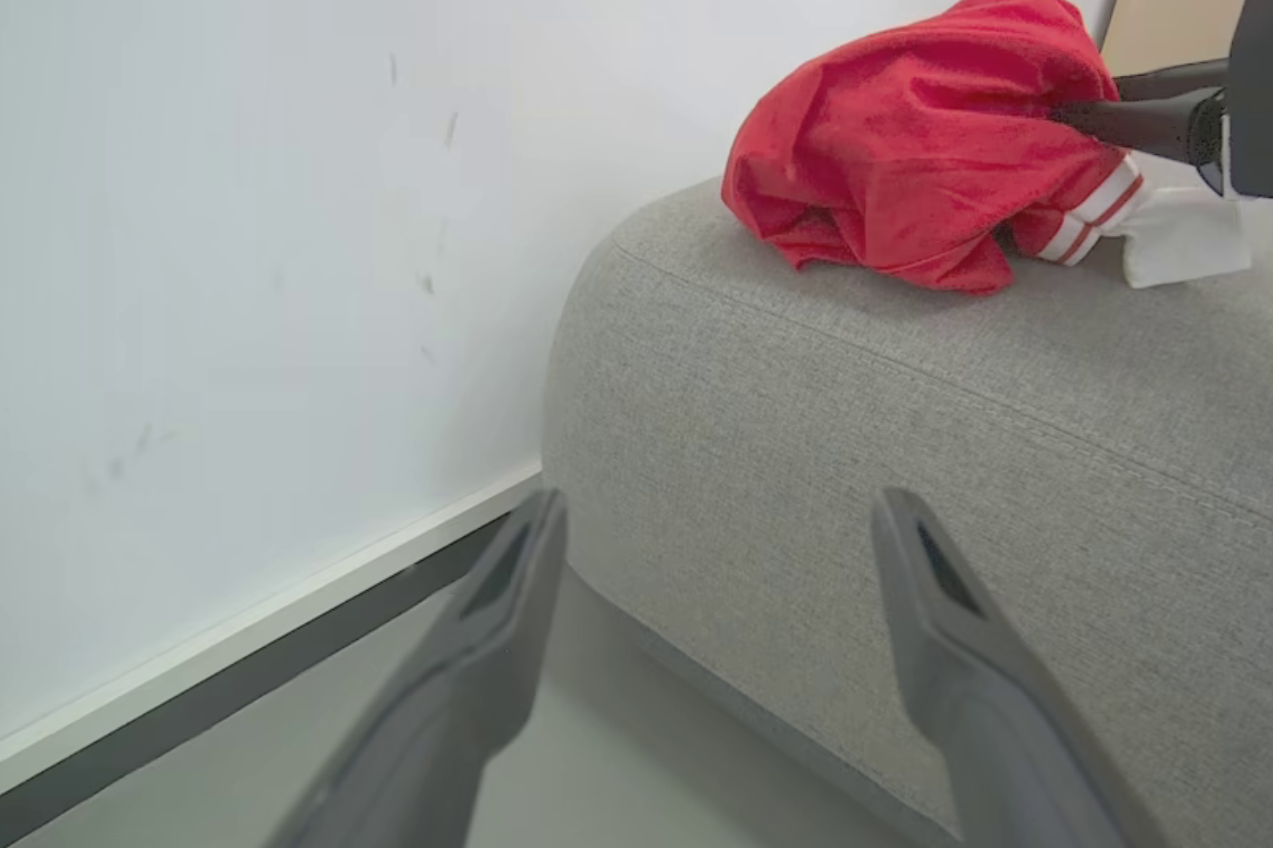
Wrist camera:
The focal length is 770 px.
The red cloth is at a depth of 12.3 in.
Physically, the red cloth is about 6.7 in in length.
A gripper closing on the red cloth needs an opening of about 4.7 in.
